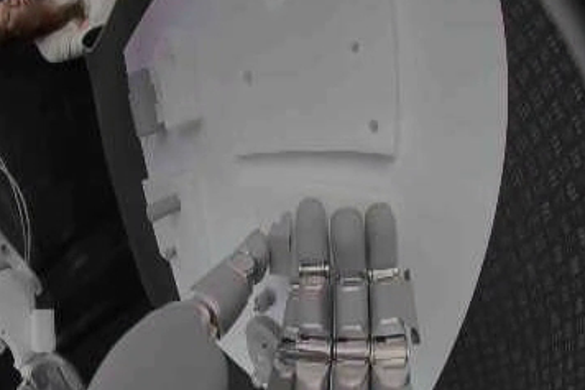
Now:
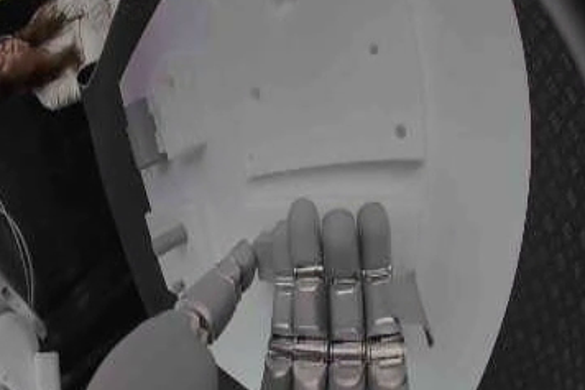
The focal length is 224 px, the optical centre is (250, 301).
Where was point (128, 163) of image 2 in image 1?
[129, 130]
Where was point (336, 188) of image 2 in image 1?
[315, 173]
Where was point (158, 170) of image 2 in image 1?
[157, 139]
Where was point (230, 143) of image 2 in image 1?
[223, 122]
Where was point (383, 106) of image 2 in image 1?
[361, 101]
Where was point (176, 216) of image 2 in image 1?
[171, 185]
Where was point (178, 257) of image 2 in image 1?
[171, 224]
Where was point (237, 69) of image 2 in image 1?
[233, 53]
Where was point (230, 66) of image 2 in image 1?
[227, 50]
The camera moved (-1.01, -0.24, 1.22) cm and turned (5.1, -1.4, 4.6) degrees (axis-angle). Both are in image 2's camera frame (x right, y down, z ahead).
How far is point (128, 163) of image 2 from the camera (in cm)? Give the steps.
Match in image 1: (129, 130)
Lens distortion: too large to triangulate
Depth by eye ≈ 30.4 cm
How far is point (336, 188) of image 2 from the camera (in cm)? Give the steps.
Match in image 1: (315, 173)
Lens distortion: too large to triangulate
Depth by eye ≈ 10.9 cm
